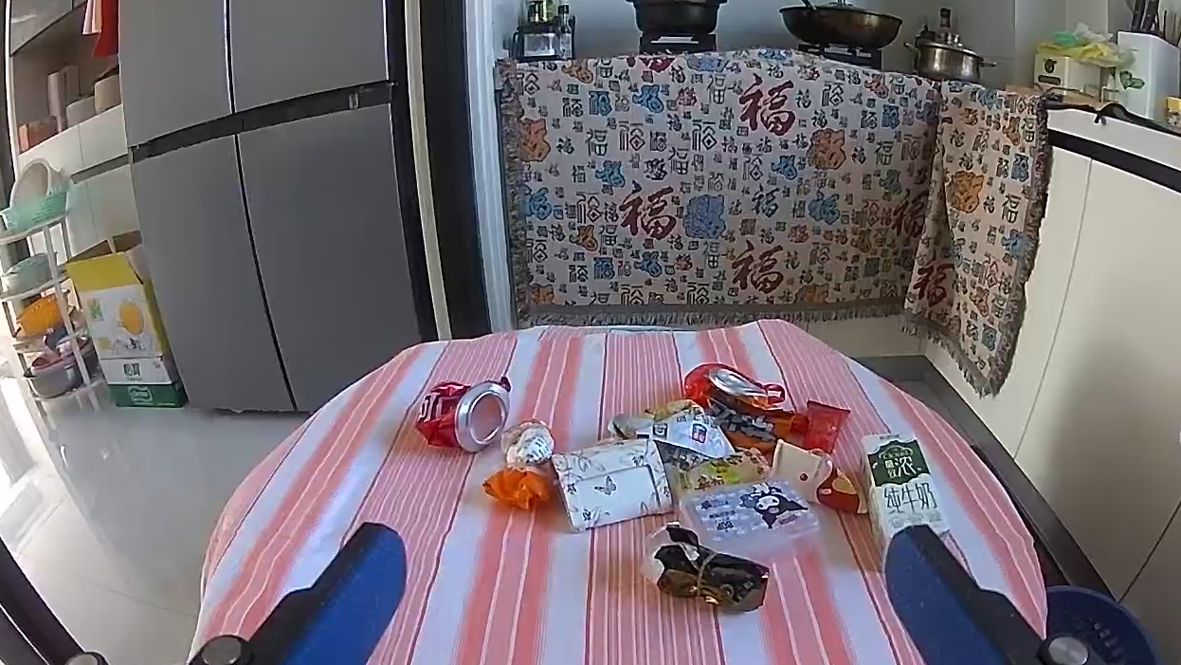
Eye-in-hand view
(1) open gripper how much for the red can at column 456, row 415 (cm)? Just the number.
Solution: 5.7
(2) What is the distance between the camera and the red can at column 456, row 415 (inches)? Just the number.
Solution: 18.3
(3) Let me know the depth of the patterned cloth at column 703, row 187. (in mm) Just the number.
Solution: 1165
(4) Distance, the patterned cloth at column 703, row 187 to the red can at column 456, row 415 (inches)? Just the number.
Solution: 33.5
